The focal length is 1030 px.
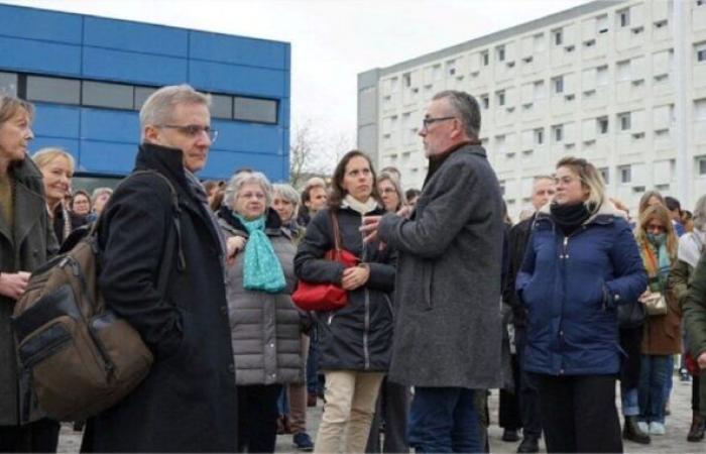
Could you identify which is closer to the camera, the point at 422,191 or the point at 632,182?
the point at 422,191

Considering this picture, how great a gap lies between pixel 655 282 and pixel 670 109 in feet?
217

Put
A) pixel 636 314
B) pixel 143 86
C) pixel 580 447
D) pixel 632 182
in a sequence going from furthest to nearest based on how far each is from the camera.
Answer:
pixel 632 182 → pixel 143 86 → pixel 636 314 → pixel 580 447

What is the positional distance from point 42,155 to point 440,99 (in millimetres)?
2663

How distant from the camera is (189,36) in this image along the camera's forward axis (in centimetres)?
4541

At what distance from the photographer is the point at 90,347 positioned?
3863 mm

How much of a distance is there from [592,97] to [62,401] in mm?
79272

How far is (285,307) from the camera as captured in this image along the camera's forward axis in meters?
7.04

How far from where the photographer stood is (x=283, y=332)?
699 centimetres

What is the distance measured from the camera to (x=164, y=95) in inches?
171

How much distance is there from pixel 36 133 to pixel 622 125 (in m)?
48.5

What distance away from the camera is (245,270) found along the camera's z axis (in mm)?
6922

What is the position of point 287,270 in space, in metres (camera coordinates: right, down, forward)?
(-0.45, 0.30, 7.11)

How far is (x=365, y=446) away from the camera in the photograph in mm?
7086

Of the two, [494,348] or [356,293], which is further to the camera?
[356,293]

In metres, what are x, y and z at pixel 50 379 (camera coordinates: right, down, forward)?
(-1.14, 0.58, 3.89)

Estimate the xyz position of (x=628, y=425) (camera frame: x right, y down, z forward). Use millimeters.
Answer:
(2483, 1784, 9273)

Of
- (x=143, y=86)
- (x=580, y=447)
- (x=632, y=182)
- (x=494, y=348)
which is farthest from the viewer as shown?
(x=632, y=182)

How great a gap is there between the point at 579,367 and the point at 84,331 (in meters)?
3.28

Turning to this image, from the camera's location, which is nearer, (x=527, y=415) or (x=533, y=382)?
(x=533, y=382)

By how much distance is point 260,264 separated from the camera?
6.94 m

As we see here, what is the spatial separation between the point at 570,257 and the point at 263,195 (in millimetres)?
2219

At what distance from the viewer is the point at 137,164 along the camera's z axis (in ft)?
13.9
